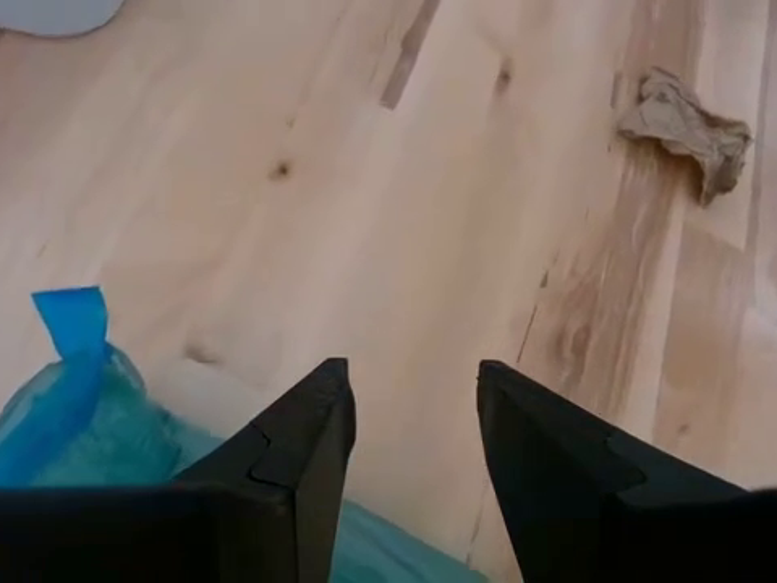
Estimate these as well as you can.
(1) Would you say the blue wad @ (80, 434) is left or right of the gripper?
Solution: Left.
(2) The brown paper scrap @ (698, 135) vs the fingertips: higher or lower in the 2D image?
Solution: Higher.
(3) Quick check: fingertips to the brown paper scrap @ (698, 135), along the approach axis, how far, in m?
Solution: 0.224 m.
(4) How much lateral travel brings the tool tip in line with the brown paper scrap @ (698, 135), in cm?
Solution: 18.2 cm to the right.
